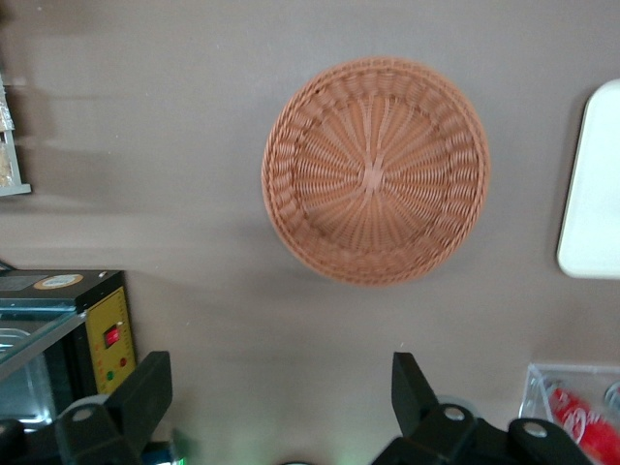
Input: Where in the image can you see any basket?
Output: (375, 183)
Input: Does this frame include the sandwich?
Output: No.
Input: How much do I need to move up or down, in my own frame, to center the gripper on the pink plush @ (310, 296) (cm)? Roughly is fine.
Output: Pink plush not visible.
